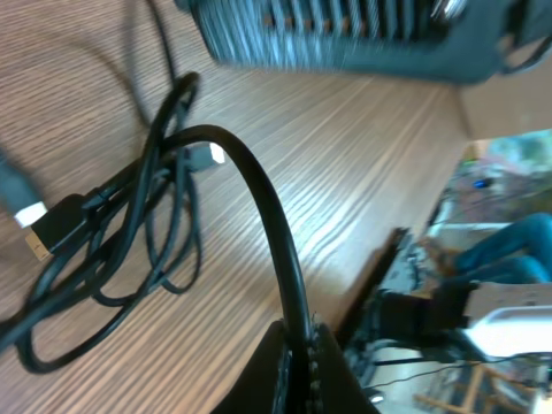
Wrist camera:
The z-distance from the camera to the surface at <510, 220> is 78.8 in.
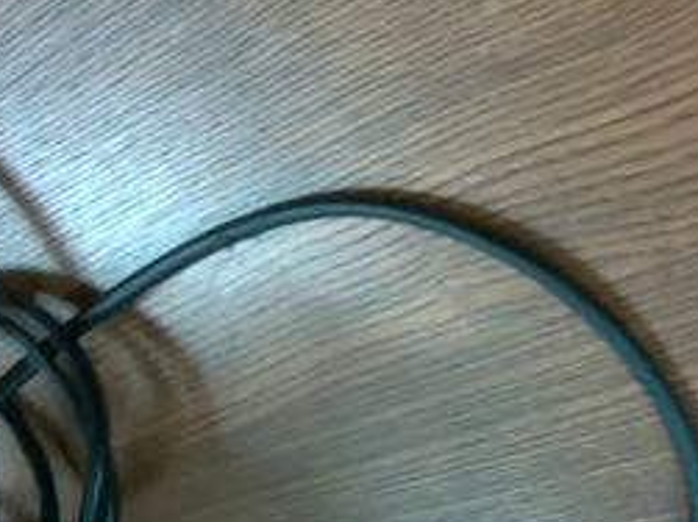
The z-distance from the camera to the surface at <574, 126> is 7.6 in.
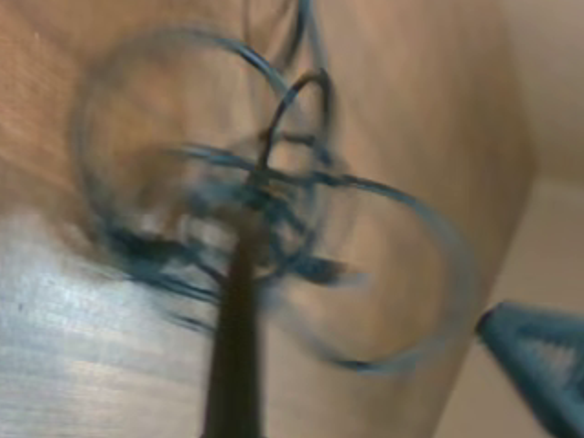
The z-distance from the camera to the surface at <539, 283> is 38.7 in.
